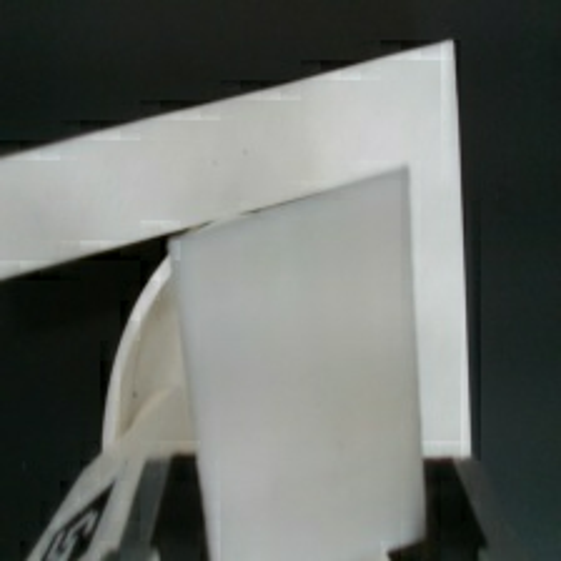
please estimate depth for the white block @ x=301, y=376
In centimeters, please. Approx. 7 cm.
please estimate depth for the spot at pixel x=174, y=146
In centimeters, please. Approx. 12 cm.
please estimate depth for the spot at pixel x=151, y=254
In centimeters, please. Approx. 16 cm.
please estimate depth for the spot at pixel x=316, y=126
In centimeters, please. Approx. 12 cm.
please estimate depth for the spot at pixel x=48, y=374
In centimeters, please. Approx. 16 cm.
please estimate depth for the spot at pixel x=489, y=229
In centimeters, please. Approx. 16 cm.
